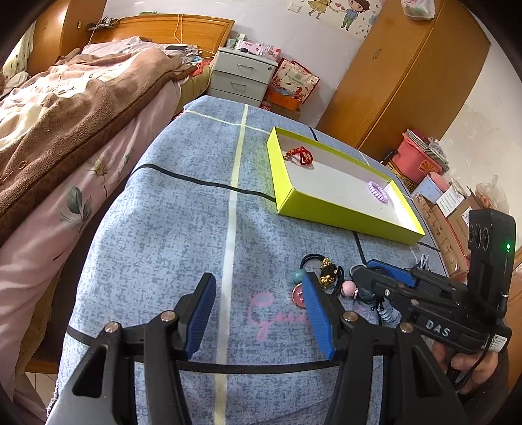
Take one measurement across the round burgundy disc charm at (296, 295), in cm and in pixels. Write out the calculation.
Actual size ≈ 1.8 cm
Edge pixels: (295, 285), (299, 307)
Size in the image = sqrt((299 - 295)^2 + (307 - 285)^2) = 22 px
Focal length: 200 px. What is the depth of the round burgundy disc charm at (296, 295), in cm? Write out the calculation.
Depth = focal length * actual size / size in the image = 200 * 1.8 / 22 = 16.4 cm
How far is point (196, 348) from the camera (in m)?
0.069
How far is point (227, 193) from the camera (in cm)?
19.4
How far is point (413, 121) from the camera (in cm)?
82.4
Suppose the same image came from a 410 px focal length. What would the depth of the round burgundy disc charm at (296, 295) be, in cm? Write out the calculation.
Depth = focal length * actual size / size in the image = 410 * 1.8 / 22 = 33.5 cm
